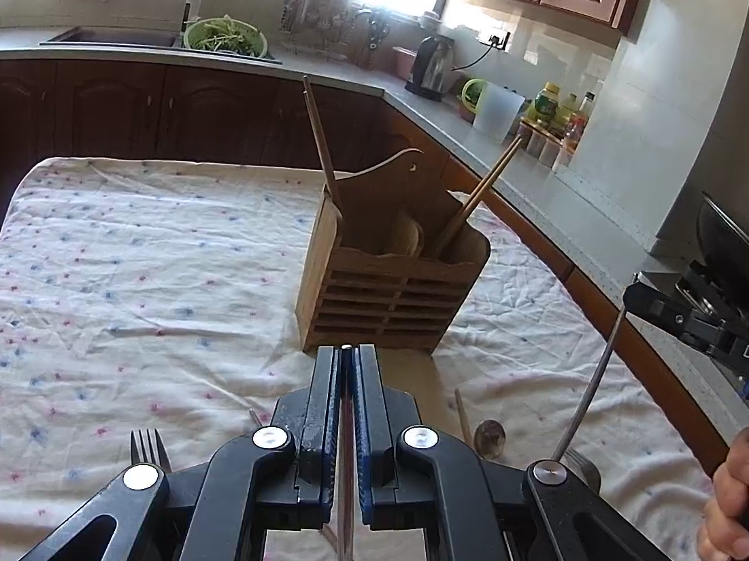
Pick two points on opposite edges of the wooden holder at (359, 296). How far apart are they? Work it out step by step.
True size ≈ 18.2 cm
Edge pixels: (392, 347), (394, 157)
Size in pixels = √((394 - 392)² + (347 - 157)²) = 190 px
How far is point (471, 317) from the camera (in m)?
0.499
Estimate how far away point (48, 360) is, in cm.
27.8
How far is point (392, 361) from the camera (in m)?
0.402
